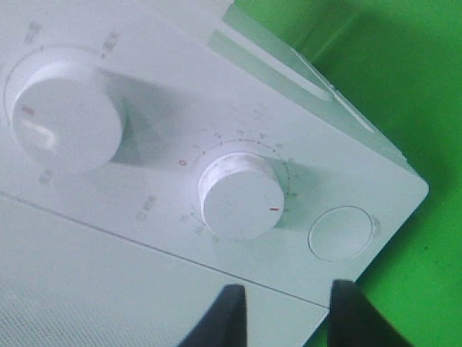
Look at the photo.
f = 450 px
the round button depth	230 mm
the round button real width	34 mm
